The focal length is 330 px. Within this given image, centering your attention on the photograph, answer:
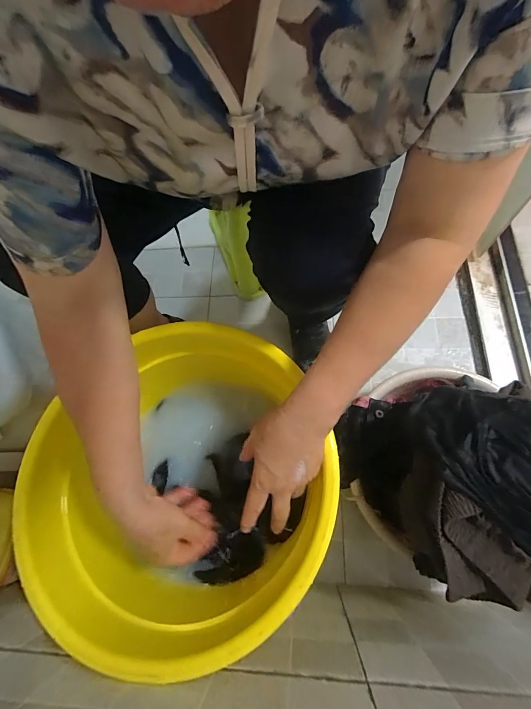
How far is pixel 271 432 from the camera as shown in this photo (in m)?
0.341

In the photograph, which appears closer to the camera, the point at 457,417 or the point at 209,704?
the point at 209,704

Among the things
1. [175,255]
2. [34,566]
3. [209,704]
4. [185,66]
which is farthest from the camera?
[175,255]

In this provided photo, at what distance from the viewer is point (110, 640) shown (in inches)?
13.42

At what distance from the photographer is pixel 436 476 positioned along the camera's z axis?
38.1 centimetres

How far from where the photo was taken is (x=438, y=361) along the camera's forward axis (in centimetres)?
75.1

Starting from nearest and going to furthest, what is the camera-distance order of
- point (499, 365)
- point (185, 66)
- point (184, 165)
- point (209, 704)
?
point (185, 66) → point (184, 165) → point (209, 704) → point (499, 365)

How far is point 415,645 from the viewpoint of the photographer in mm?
402

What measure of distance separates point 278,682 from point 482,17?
0.520m

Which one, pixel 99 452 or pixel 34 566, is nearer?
pixel 99 452

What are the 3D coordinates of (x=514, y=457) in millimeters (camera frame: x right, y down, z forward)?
(268, 111, 356)

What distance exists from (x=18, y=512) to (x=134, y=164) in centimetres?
39.4

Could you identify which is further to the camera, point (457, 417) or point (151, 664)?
point (457, 417)

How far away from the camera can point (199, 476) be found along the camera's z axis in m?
0.534

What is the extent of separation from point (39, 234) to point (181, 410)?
38.2 cm

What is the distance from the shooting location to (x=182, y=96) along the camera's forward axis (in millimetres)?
204

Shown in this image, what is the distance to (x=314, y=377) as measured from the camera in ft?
1.051

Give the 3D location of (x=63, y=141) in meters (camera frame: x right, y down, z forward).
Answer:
(-0.129, -0.135, 0.209)

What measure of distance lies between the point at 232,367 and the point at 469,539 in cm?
35.6

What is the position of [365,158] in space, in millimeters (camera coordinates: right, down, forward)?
(80, -157, 264)

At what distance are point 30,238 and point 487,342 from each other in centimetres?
78.1

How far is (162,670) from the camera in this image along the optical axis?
0.315m

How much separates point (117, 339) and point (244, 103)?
23.4cm
